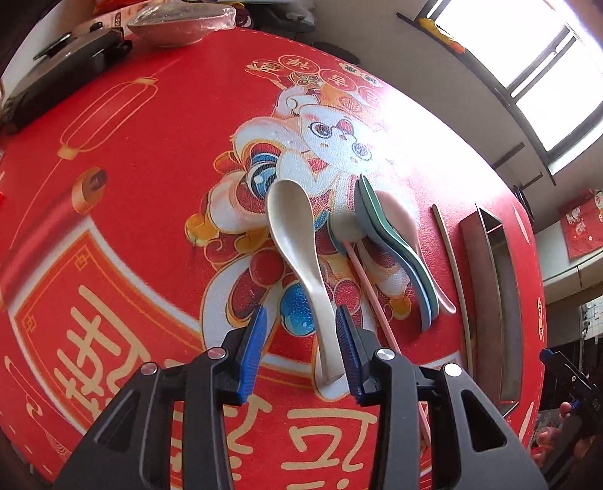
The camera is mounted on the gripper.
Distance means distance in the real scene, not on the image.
Query: Calculate the distance from pixel (360,76) to pixel (415,184). Answer in a sentence.
Result: Pixel (415,184) lies at a distance from pixel (360,76) of about 11.1 inches.
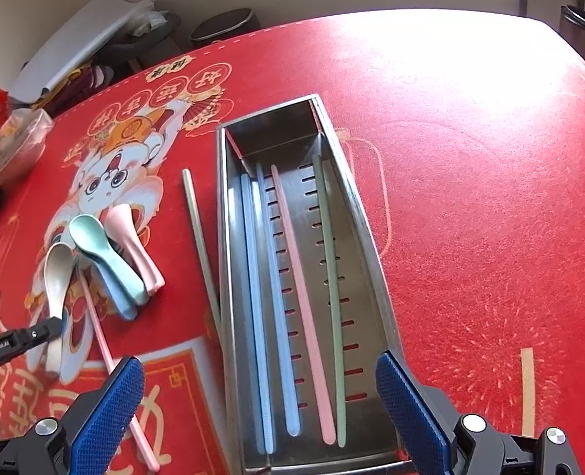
Query: Calculate the distance from pixel (401,317) to pixel (392,275). Answer in a sentence.
Result: Pixel (392,275) lies at a distance from pixel (401,317) of about 1.2 inches.
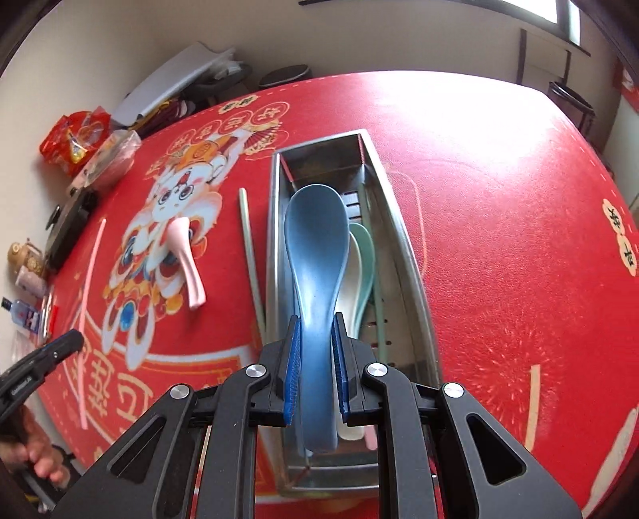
Query: Calculate the distance from pixel (147,222) to pixel (503,311). Answer in a sentence.
Result: Pixel (503,311) lies at a distance from pixel (147,222) of about 17.3 inches.
